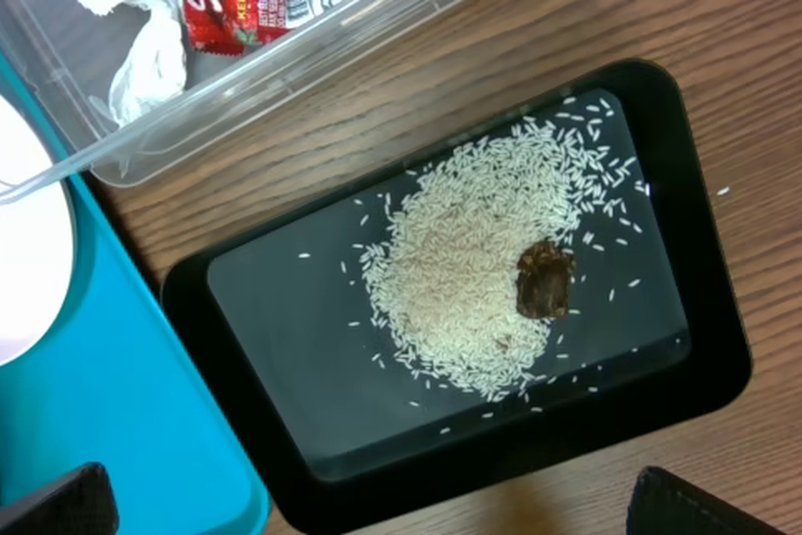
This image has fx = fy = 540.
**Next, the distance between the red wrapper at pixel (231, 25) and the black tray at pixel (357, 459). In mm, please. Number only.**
260

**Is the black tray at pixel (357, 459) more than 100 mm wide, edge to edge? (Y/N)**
Y

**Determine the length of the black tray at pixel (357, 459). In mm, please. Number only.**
283

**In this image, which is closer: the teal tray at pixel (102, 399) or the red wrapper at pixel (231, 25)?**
red wrapper

